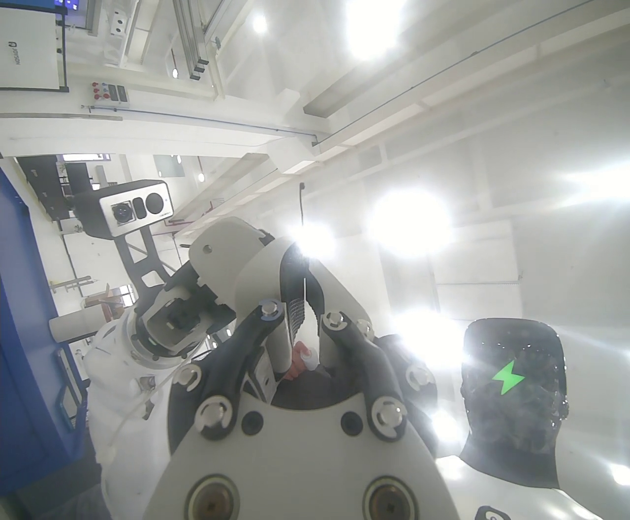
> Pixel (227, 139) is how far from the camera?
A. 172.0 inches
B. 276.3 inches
A
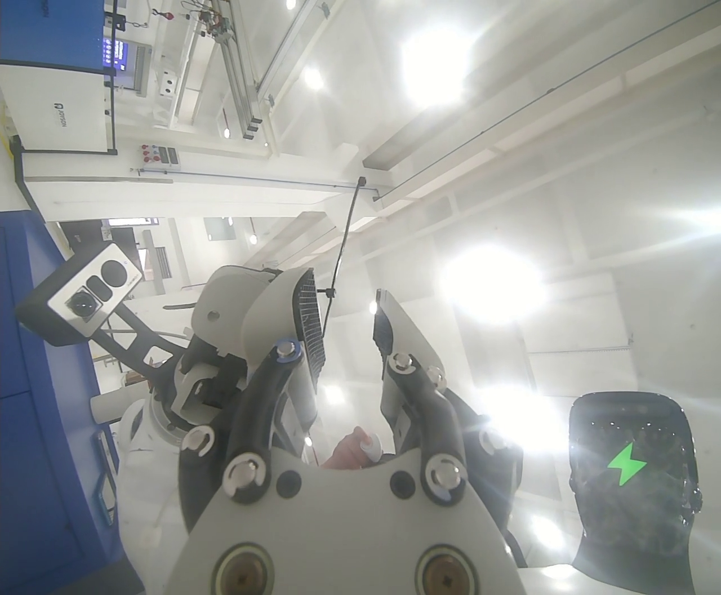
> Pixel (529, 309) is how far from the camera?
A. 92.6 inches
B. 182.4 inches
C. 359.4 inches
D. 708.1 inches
B
